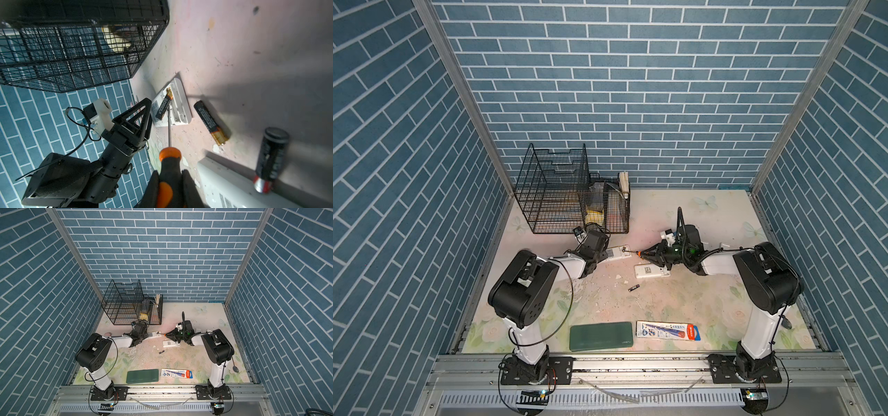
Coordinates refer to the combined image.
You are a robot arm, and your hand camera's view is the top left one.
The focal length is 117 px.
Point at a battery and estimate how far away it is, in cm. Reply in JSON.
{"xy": [163, 105], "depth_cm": 16.4}
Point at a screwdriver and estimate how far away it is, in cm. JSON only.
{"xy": [170, 153], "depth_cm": 9.0}
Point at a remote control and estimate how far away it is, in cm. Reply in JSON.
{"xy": [180, 109], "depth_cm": 14.9}
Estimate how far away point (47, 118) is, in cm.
53.9
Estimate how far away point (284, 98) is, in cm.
6.2
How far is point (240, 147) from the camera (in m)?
0.09
